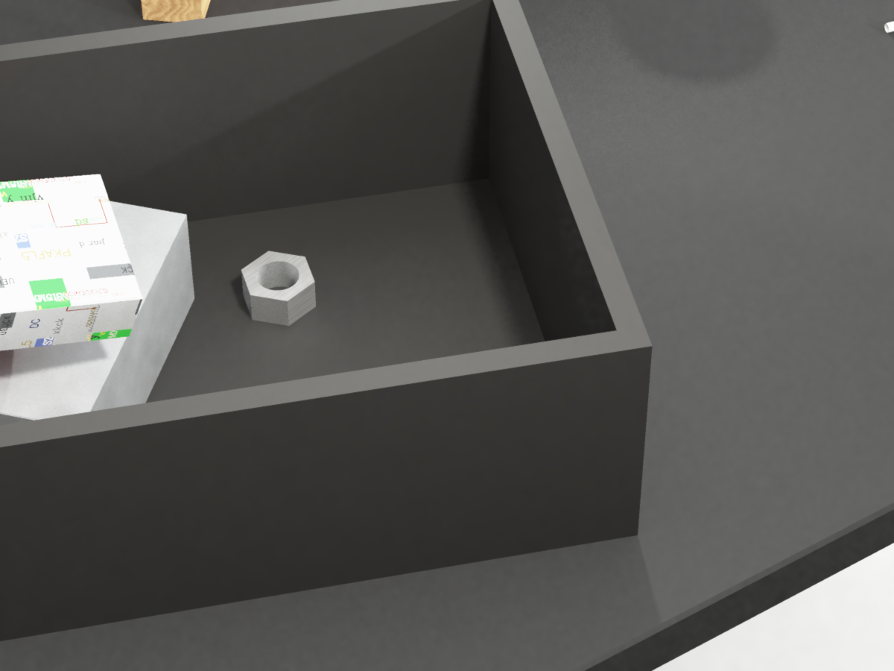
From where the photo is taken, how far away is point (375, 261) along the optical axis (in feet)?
4.260

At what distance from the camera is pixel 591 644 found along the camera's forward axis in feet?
3.707

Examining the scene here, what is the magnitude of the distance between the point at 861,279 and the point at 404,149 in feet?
0.778

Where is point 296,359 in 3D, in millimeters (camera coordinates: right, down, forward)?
(-72, 12, 1249)

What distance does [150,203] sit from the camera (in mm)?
1306

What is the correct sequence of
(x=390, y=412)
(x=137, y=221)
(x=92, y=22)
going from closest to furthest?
(x=390, y=412) < (x=137, y=221) < (x=92, y=22)

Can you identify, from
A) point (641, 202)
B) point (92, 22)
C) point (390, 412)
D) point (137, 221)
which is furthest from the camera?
point (92, 22)

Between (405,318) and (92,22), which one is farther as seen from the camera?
(92,22)

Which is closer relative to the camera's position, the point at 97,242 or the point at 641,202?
the point at 97,242

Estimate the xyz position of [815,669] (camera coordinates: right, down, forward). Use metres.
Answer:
(0.291, 0.264, 2.062)

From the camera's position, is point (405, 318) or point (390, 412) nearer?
point (390, 412)

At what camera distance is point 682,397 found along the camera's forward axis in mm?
1236

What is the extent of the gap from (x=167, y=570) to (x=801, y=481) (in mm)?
294

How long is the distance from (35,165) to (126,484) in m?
0.251

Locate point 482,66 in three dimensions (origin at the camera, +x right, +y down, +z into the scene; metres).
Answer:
(0.017, -0.133, 1.290)

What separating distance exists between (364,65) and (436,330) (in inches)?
5.30

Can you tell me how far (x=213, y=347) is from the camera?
1255mm

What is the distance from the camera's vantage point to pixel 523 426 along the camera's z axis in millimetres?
1108

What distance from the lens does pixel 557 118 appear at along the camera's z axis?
119.5cm

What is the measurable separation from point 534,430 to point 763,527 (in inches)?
5.25

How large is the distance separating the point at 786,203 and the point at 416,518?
0.310 meters

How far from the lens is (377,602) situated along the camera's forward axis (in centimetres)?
114.6

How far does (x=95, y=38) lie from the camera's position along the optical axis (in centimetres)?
123.7
